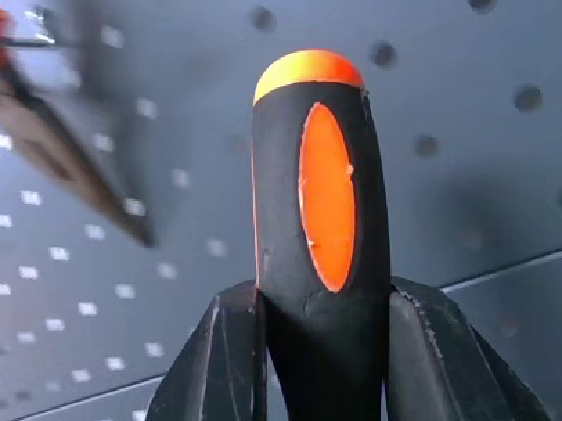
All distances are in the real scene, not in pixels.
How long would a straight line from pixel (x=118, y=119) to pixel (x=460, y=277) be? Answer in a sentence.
The distance is about 12.0 cm.

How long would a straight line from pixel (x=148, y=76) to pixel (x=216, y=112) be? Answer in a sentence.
The distance is about 2.6 cm.

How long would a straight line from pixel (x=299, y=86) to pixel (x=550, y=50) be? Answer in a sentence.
The distance is about 7.4 cm.

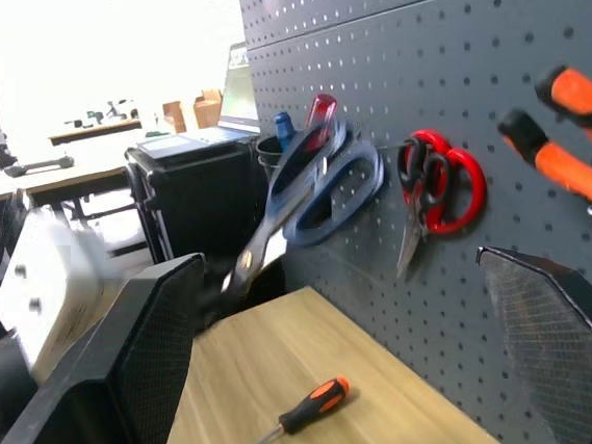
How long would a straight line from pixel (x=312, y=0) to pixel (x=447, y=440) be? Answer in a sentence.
The distance is about 46.8 cm.

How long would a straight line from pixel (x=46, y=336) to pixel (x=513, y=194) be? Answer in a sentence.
The distance is about 28.6 cm.

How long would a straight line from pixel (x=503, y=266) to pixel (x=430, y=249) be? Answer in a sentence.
The distance is about 29.9 cm.

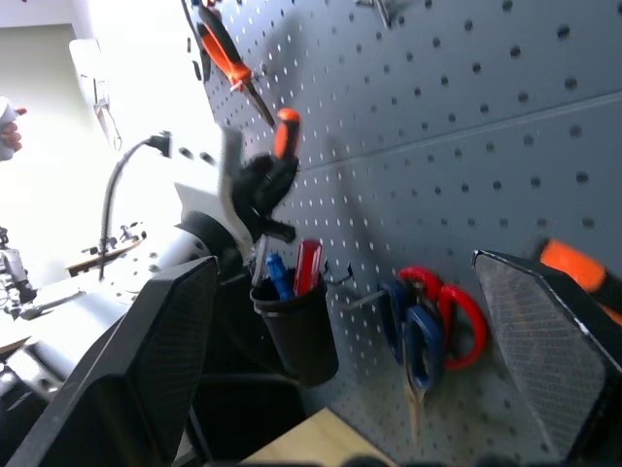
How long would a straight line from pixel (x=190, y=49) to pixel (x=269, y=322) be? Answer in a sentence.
The distance is about 38.4 cm.

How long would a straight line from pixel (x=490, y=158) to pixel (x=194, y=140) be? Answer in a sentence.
The distance is about 19.2 cm.

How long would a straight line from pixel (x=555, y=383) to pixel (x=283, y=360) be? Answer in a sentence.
The distance is about 37.5 cm.

